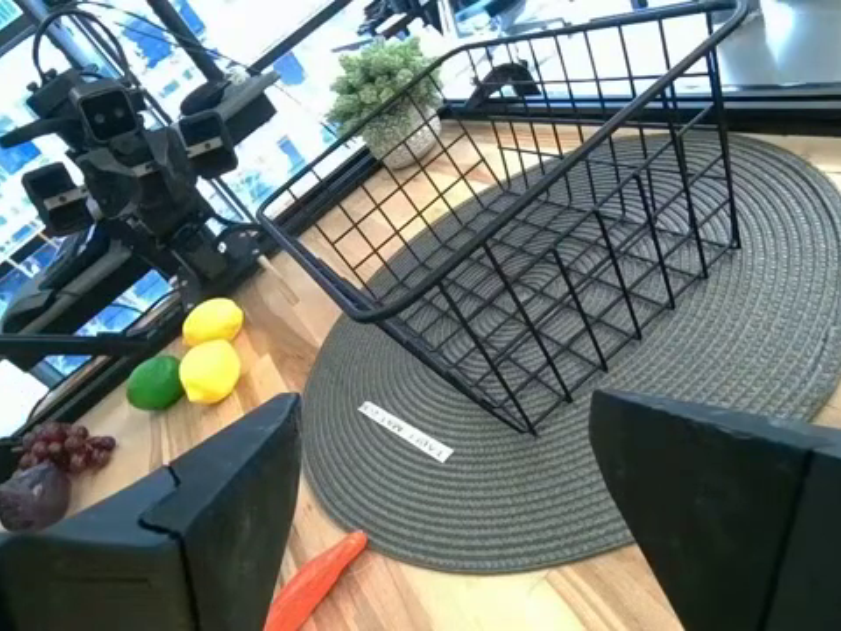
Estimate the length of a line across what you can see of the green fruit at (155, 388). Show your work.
Physical size ≈ 5.3 cm
Opposite edges: (155, 358), (155, 409)
Size in pixels = 409 - 358 = 51 px
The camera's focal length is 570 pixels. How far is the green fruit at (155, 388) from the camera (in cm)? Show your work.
Depth = focal length · physical size / size in pixels = 570 · 5.3 / 51 = 59.2 cm
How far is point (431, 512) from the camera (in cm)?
30.3
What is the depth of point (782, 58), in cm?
43.0
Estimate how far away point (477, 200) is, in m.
0.53
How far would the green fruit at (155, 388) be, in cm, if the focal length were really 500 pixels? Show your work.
Depth = focal length · physical size / size in pixels = 500 · 5.3 / 51 = 52.0 cm
